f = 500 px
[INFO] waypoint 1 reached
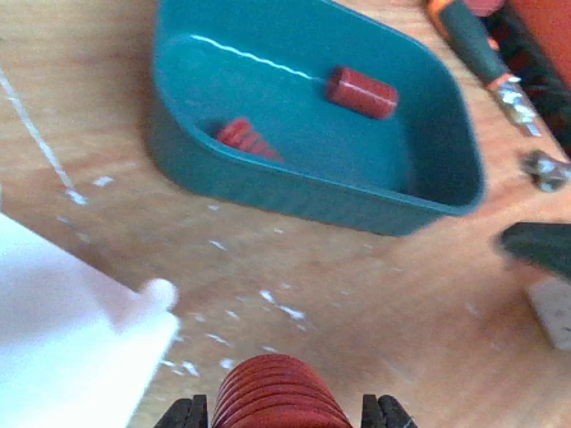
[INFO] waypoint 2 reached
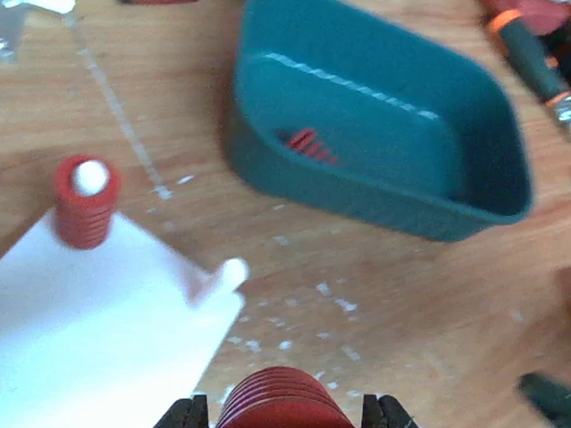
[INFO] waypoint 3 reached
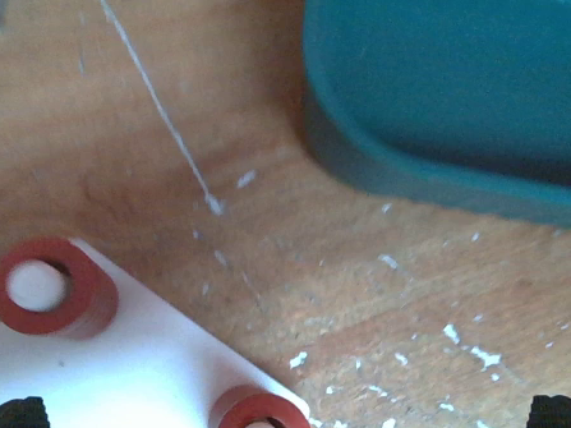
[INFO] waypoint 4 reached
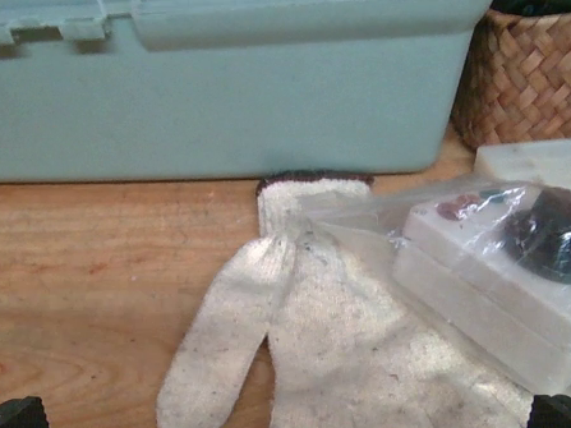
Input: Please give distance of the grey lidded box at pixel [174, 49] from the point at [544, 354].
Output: About 8.2 in.
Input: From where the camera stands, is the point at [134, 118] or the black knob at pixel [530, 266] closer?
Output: The black knob at pixel [530, 266].
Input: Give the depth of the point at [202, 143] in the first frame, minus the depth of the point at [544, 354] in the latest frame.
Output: 3.6 in.
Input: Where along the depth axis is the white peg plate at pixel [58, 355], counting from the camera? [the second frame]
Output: About 9.5 in.
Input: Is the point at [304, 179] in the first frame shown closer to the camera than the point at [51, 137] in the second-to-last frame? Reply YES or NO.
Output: NO.
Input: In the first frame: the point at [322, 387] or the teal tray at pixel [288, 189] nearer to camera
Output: The point at [322, 387].
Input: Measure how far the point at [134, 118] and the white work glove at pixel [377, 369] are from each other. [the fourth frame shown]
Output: About 7.3 in.
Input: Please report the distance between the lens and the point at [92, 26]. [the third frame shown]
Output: About 9.5 in.
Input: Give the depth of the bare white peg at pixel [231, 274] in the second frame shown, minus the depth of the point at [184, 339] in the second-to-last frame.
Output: 1.6 in.
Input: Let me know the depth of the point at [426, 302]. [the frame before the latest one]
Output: About 9.1 in.
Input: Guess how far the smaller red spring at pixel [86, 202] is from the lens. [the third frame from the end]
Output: About 9.1 in.
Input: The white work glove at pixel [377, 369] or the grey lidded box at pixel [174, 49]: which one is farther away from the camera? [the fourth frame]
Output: The grey lidded box.
